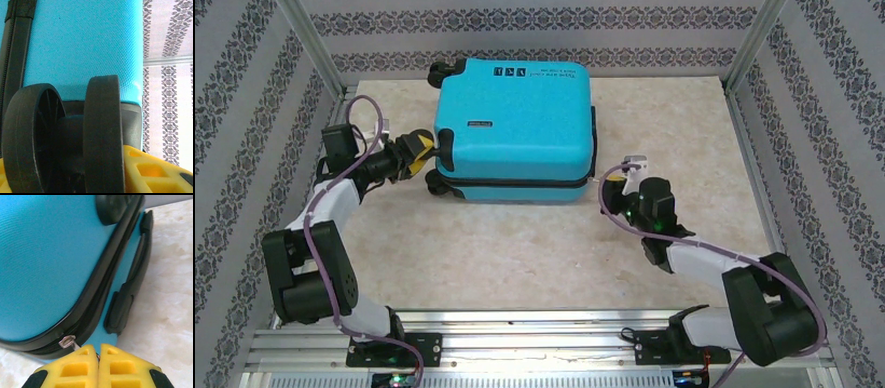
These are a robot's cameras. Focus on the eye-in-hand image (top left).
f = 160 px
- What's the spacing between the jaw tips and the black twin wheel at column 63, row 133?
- 1.7 cm from the fingertips.
